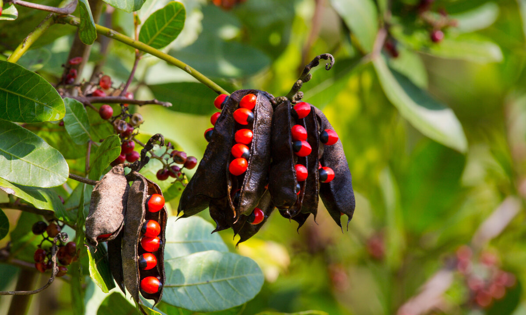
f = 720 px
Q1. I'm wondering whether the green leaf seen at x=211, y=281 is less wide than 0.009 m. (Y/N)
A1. N

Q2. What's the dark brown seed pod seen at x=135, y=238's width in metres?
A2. 0.013 m

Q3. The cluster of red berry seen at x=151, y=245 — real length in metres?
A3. 0.031 m

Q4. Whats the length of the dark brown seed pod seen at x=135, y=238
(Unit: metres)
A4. 0.039 m

